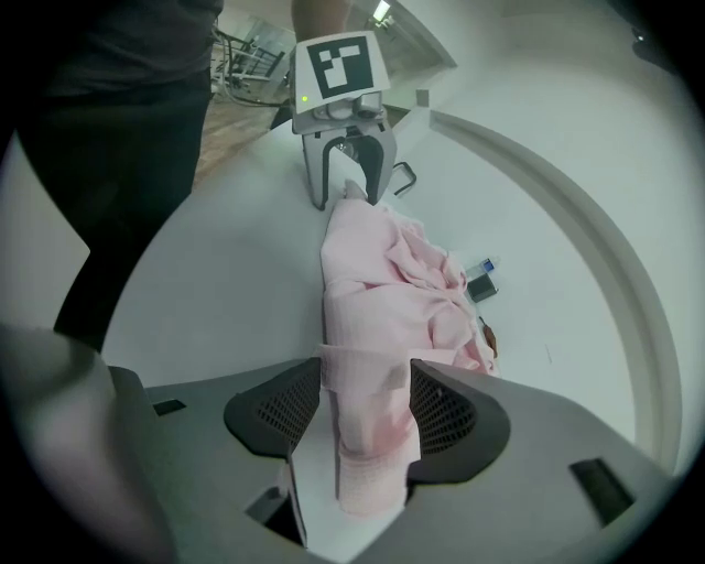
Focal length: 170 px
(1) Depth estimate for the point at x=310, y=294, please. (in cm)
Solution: Looks like 14 cm.
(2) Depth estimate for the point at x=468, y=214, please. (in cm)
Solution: Looks like 90 cm.
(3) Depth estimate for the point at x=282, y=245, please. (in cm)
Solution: Looks like 14 cm.
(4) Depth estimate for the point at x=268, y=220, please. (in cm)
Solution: Looks like 14 cm.
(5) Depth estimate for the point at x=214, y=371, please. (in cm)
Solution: Looks like 7 cm.
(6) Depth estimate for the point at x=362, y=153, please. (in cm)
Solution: Looks like 19 cm.
